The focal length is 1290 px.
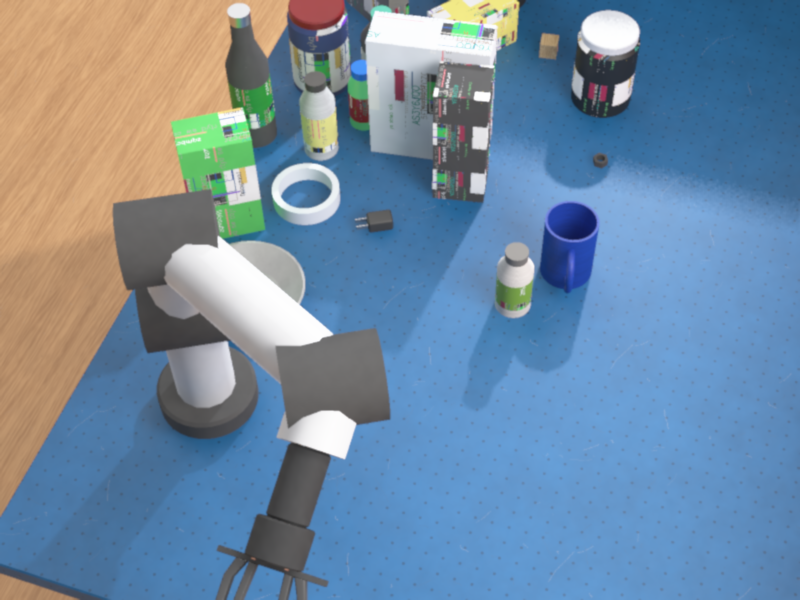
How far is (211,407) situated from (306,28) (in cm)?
58.6

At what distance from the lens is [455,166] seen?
1759 mm

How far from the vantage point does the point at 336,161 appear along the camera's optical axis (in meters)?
1.86

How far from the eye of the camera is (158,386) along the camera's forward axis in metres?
1.59

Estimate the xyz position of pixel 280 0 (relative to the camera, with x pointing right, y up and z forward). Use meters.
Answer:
(-0.304, 0.761, 3.274)

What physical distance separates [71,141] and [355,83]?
1346 mm

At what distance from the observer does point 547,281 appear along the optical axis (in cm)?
172.2

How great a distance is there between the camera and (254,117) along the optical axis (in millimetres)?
1833

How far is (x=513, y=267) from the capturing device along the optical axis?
5.316ft

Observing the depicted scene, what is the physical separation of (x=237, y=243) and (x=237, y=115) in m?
0.18

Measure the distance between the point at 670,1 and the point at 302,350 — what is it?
1.09 meters

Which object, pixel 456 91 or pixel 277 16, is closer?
pixel 456 91

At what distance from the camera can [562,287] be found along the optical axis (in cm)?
171.4

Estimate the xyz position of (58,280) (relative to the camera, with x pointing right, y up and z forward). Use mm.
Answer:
(-726, 41, 2739)

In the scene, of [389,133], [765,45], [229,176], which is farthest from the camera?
[765,45]

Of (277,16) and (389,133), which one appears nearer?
(389,133)

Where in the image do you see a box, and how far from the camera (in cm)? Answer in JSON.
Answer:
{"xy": [414, 75], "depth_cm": 173.8}

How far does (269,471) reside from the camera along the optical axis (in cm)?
155.7
